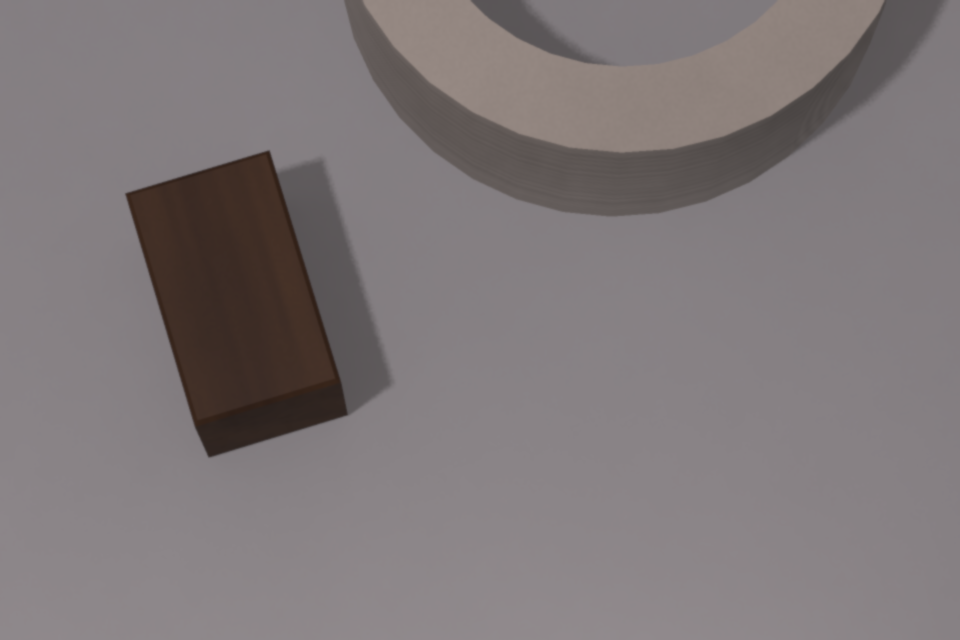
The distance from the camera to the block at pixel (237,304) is 61cm.
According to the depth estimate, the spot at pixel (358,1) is 62cm from the camera.
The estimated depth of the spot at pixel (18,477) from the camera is 64cm.
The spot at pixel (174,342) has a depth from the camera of 61cm.
